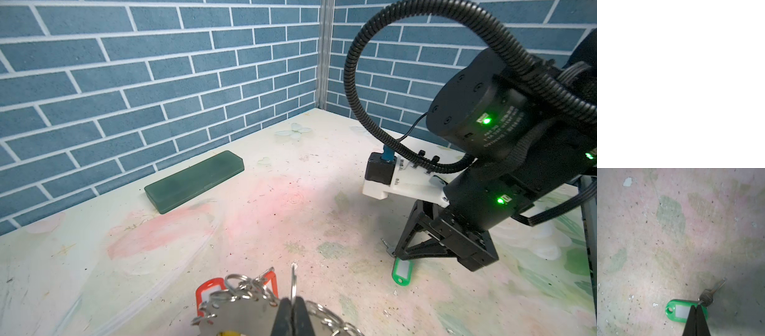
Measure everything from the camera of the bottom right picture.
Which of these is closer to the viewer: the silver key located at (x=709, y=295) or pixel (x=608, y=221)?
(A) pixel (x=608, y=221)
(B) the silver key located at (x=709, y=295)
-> (B) the silver key located at (x=709, y=295)
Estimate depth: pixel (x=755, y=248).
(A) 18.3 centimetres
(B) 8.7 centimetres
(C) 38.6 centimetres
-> (B) 8.7 centimetres
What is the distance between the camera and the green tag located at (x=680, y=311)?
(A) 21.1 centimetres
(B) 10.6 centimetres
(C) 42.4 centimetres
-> (B) 10.6 centimetres
